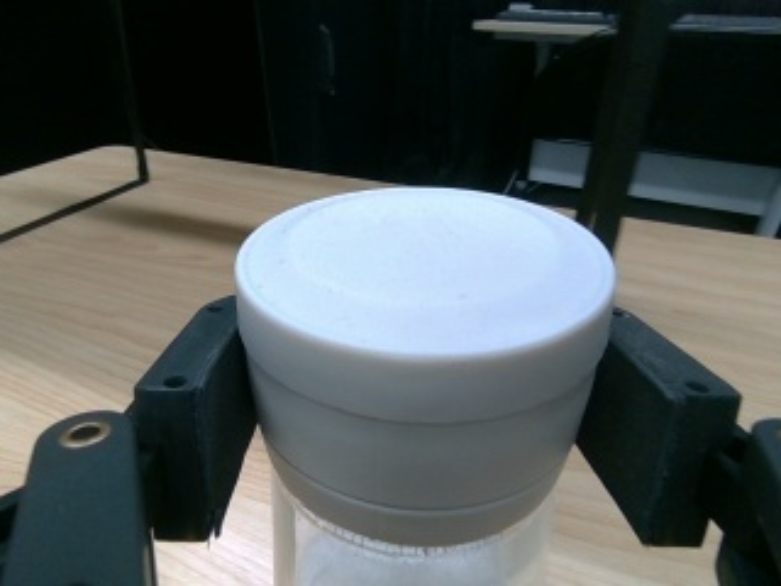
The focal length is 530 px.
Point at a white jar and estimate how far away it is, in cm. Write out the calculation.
Pixel: (425, 294)
Edges: (255, 385), (589, 385)
Span in the image = 589 − 255 = 334 px
Real span ≈ 4.5 cm
Distance from the camera = focal length × real span ÷ span in the image = 530 × 4.5 ÷ 334 = 7.1 cm
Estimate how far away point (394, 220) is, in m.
0.085
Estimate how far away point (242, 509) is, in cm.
21.1
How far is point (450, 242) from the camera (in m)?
0.079
